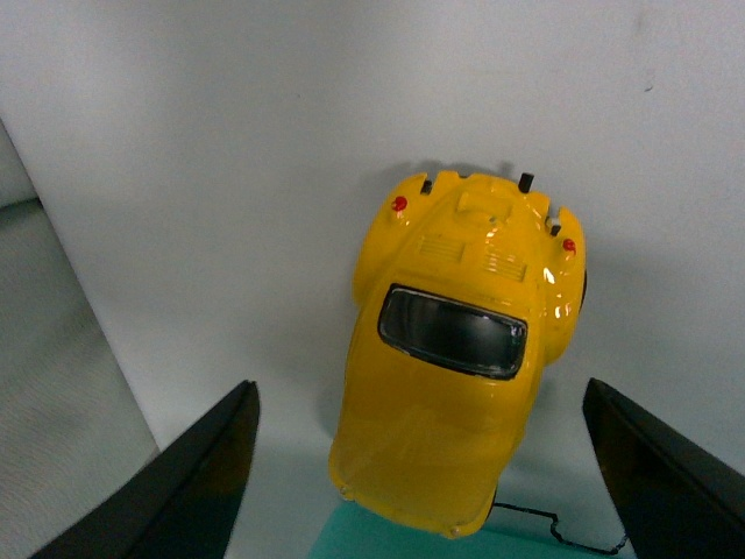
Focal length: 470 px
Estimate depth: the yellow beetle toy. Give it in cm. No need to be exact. 8 cm
